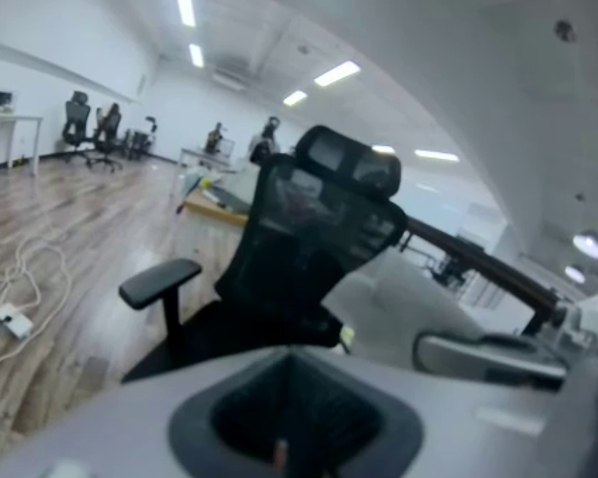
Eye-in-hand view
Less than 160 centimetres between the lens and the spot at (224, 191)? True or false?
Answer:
true
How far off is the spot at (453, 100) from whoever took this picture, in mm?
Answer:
1451
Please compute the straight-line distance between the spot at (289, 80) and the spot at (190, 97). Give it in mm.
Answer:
2639
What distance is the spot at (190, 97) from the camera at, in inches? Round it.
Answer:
181
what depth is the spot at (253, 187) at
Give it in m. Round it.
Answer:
0.86
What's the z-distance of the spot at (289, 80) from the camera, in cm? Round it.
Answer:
433
